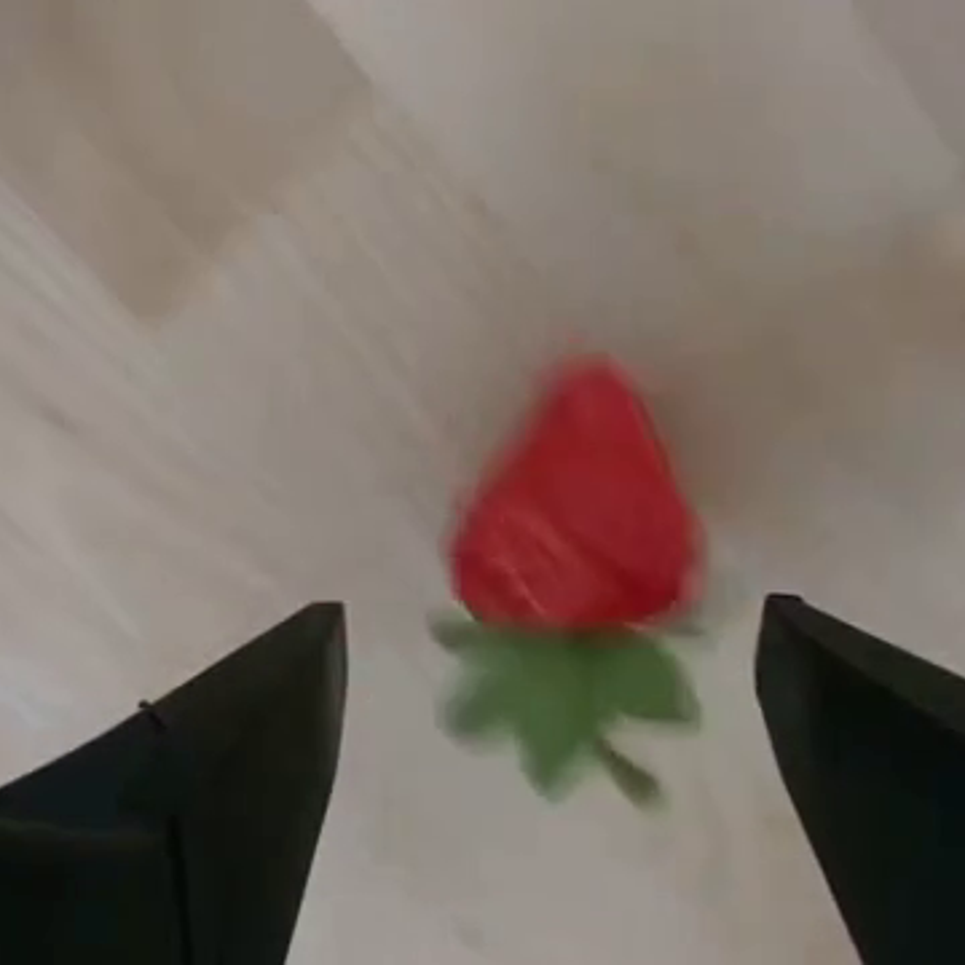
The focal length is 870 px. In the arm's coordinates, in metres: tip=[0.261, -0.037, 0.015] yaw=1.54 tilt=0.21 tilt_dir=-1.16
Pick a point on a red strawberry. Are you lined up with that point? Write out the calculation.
Red strawberry: pixel (577, 537)
Going straight down, the gripper lands at: (564, 545)
Gap right in the picture: about 0.003 m
Gap up in the picture: about 0.012 m
Picture right, in the arm's axes = (cos(yaw), sin(yaw)) = (cos(1.54), sin(1.54)) = (0.031, 1.000)
Picture up, in the arm's axes = (-sin(yaw), cos(yaw)) = (-1.000, 0.031)
Move = gap right * picture right + gap up * picture up = 0.003 * (0.031, 1.000) + 0.012 * (-1.000, 0.031) = (-0.012, 0.003) m
Goal = tip + move = (0.261, -0.037) + (-0.012, 0.003) = (0.249, -0.034) m
Length of the move = sqrt((-0.012)^2 + 0.003^2) = 0.012 m
Lined up (within 0.02 m)? 0.012 < 0.02, so yes
